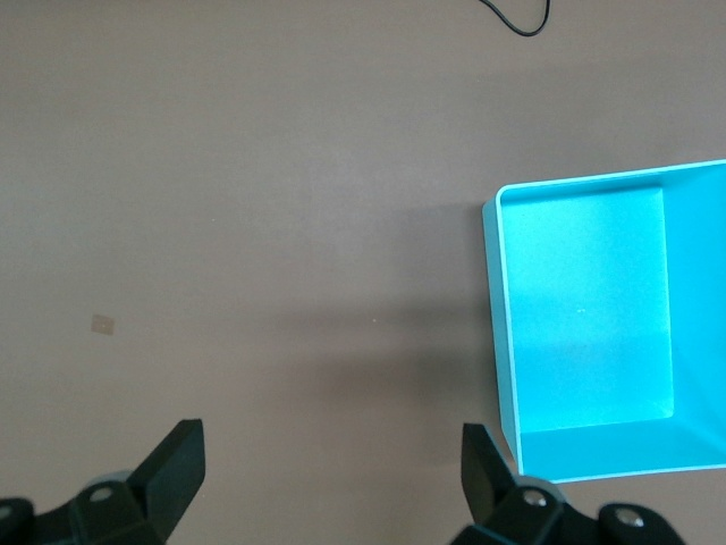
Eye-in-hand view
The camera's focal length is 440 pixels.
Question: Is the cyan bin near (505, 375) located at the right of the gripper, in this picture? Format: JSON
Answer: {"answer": true}

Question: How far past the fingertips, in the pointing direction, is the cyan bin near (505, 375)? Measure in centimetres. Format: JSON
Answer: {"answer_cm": 32.0}

